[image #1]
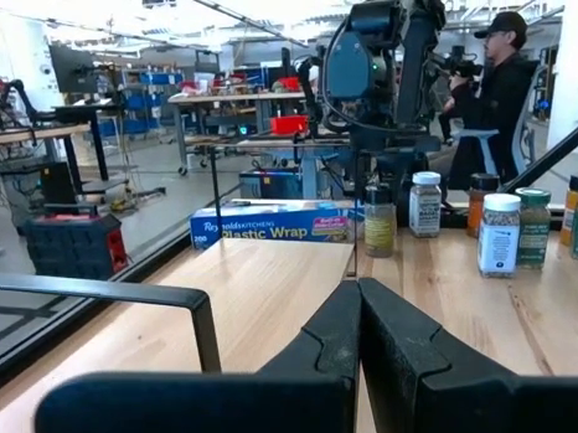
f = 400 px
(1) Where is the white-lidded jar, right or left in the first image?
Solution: Right.
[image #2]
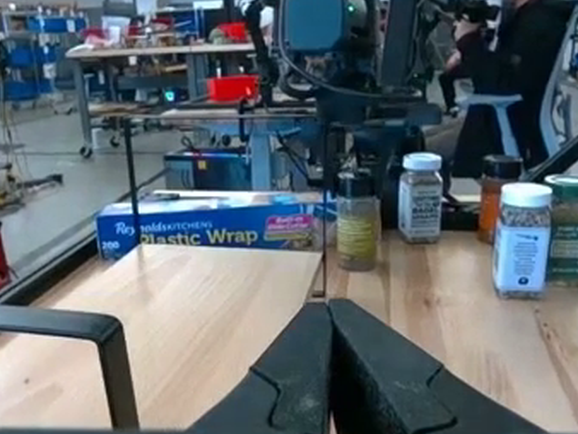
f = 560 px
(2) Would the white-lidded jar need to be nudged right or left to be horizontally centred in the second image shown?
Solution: Left.
